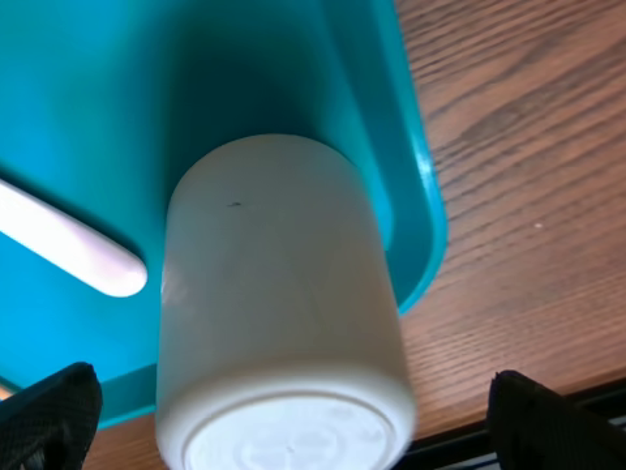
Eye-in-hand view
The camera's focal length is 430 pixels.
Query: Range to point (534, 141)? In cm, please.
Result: about 15.3 cm
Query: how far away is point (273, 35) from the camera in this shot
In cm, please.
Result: about 12.0 cm
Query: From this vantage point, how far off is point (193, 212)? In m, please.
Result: about 0.117 m
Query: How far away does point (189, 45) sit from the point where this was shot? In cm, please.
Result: about 11.9 cm
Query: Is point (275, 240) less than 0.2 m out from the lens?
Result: yes
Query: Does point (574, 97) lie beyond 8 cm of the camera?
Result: yes
